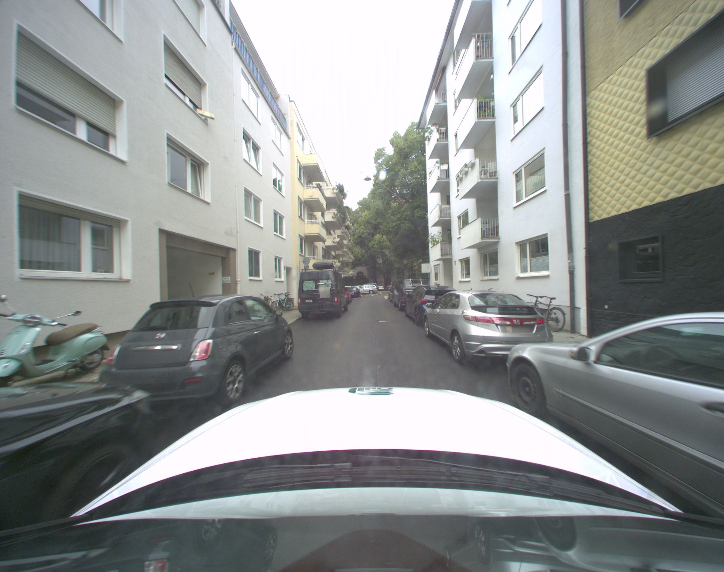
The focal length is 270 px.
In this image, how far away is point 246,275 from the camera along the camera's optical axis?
1244 centimetres

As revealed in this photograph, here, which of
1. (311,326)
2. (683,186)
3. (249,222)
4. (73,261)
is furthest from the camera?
(249,222)

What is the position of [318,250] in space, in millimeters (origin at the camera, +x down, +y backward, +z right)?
(-3359, -27322, -4868)

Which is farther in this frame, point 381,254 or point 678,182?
point 381,254

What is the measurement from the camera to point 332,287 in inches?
503

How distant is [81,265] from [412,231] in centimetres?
3167

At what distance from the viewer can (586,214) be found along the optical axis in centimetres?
698

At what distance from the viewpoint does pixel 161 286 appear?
7.52 m

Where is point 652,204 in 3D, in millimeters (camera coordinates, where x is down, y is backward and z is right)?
(-1587, -5453, 5747)

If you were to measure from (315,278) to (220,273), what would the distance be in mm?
3991

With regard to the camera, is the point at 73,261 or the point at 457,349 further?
the point at 73,261

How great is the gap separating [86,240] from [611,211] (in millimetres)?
11784

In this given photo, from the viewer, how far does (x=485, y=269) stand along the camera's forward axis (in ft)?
45.7

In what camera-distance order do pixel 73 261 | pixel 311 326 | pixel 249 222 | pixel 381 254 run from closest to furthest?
pixel 73 261 < pixel 311 326 < pixel 249 222 < pixel 381 254

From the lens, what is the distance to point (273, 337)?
16.5 ft

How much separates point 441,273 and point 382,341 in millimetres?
15492

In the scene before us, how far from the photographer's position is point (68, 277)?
17.7 ft

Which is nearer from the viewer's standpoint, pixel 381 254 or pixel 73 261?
pixel 73 261

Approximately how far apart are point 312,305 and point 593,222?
10.6 meters

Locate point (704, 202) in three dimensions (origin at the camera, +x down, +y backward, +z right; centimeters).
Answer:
(-138, -464, 578)

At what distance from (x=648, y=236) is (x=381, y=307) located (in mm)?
14016

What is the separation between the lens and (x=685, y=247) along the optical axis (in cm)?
494

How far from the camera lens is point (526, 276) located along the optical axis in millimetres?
9874
